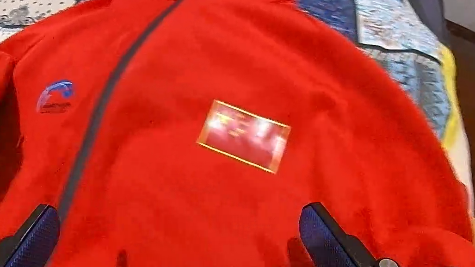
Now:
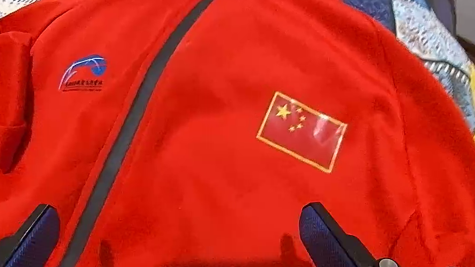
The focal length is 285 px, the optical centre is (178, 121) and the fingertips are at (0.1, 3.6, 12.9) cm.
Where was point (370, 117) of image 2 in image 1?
[316, 117]
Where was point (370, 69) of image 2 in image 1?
[315, 71]
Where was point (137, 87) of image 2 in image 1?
[94, 108]
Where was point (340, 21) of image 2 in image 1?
[284, 27]
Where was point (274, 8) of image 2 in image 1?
[220, 21]
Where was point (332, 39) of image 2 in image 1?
[277, 45]
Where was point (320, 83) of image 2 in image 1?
[263, 90]
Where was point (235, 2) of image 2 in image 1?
[183, 20]
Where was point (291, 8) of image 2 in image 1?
[236, 20]
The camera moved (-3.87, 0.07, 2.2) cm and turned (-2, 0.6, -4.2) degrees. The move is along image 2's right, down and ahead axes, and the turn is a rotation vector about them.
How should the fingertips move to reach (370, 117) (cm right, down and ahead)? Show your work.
Match in image 1: (316, 117)
Lens distortion: too large to triangulate
Depth: about 17.2 cm
Right of the camera: about 13.9 cm
Down from the camera: about -0.3 cm
From the fingertips = (right, down, depth) - fingertips = (13.9, -0.3, 17.2) - (0.1, 3.6, 12.9) = (13.8, -3.9, 4.3) cm
Between the fingers? no
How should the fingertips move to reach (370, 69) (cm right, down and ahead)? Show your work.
Match in image 1: (315, 71)
Lens distortion: too large to triangulate
Depth: about 18.1 cm
Right of the camera: about 14.8 cm
Down from the camera: about -4.0 cm
From the fingertips = (right, down, depth) - fingertips = (14.8, -4.0, 18.1) - (0.1, 3.6, 12.9) = (14.7, -7.6, 5.2) cm
Between the fingers? no
